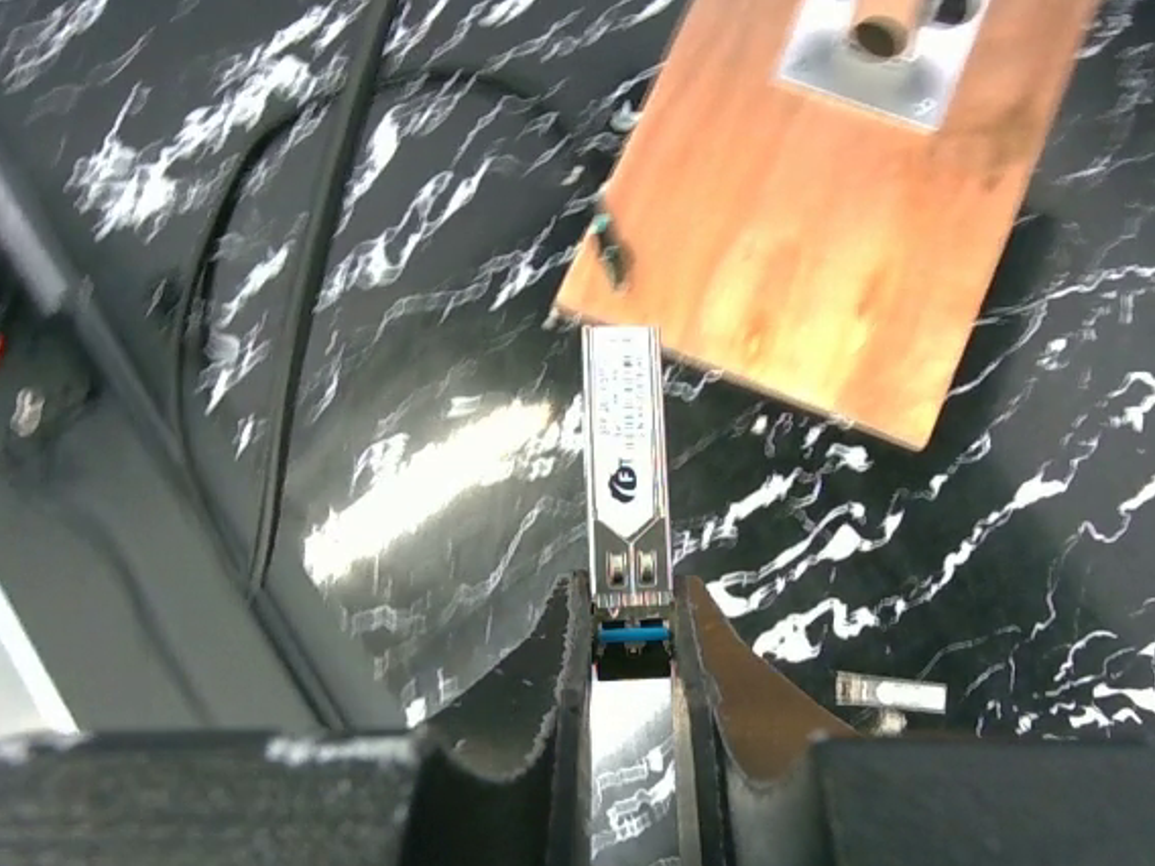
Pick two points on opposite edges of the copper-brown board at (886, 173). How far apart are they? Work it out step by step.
Actual span ≈ 22.1 cm
Opposite edges: (655, 83), (1012, 222)
Span in the image = sqrt((1012 - 655)^2 + (222 - 83)^2) = 383 px
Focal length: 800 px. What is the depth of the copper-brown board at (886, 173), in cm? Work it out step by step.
Depth = focal length * actual span / span in the image = 800 * 22.1 / 383 = 46.2 cm
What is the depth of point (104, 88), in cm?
50.9
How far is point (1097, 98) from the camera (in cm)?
46.3
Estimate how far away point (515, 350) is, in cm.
46.7
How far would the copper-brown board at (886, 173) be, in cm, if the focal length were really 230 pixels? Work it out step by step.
Depth = focal length * actual span / span in the image = 230 * 22.1 / 383 = 13.3 cm
